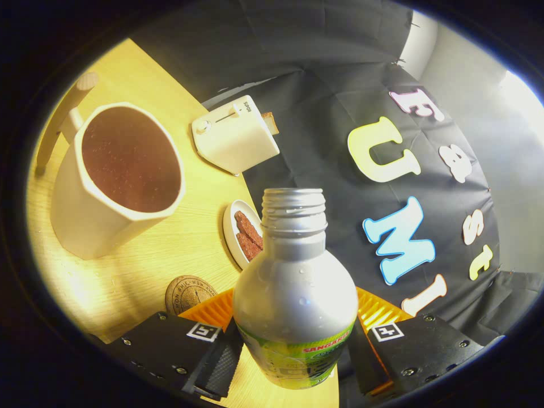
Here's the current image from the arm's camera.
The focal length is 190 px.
distance from camera to the point at (442,233), in mm? Just the number. Answer: 569
distance from camera to the point at (411,156), in mm? Just the number. Answer: 639
distance from camera to the point at (413,170), in mm? Just the number. Answer: 630
distance from camera to the point at (239,317), in mm? Just the number. Answer: 76
distance from camera to the point at (204,109), in mm? Just the number. Answer: 550
distance from camera to the point at (398,87), in mm? Just the number. Answer: 699
The point at (343,300): more than 29 mm from the lens or not? Answer yes or no. Answer: Yes
